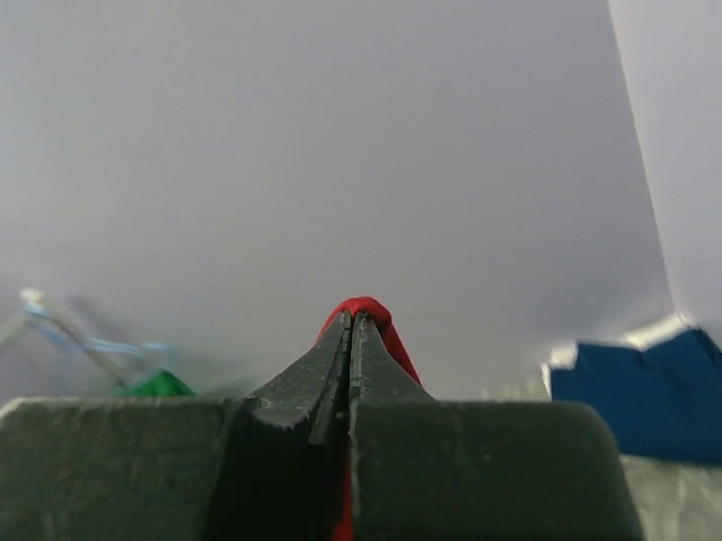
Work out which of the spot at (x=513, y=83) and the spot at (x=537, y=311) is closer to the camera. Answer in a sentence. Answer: Comparing the spot at (x=513, y=83) with the spot at (x=537, y=311), the nearer to the camera is the spot at (x=513, y=83).
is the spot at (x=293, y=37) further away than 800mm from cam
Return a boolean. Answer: false
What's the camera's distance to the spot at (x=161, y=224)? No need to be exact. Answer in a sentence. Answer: The distance between the lens and the spot at (x=161, y=224) is 743mm.
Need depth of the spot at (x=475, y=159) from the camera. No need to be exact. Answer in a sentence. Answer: The spot at (x=475, y=159) has a depth from the camera of 658mm.
